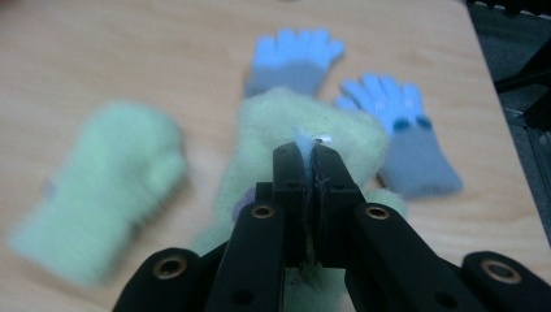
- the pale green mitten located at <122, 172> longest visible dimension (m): 0.109
